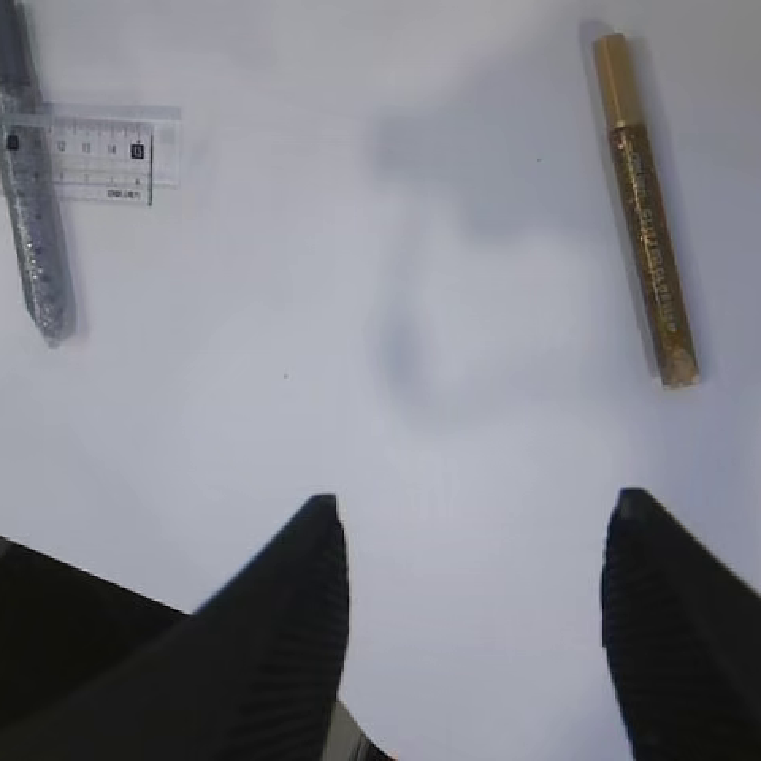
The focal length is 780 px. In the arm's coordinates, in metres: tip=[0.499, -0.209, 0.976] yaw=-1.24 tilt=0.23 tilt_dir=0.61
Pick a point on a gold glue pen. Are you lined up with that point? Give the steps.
Gold glue pen: pixel (644, 206)
Going straight down, the gripper lands at: (491, 319)
Error right in the image: about 0.055 m
Error up in the image: about 0.043 m
Image right, in the arm's axes = (cos(yaw), sin(yaw)) = (cos(-1.24), sin(-1.24)) = (0.325, -0.946)
Image up, in the arm's axes = (-sin(yaw), cos(yaw)) = (0.946, 0.325)
Move = error right * image right + error up * image up = 0.055 * (0.325, -0.946) + 0.043 * (0.946, 0.325) = (0.059, -0.038) m
Goal = tip + move = (0.499, -0.209) + (0.059, -0.038) = (0.558, -0.247) m
Length of the move = sqrt(0.059^2 + (-0.038)^2) = 0.070 m
Lined up (within 0.02 m)? 0.070 >= 0.02, so no
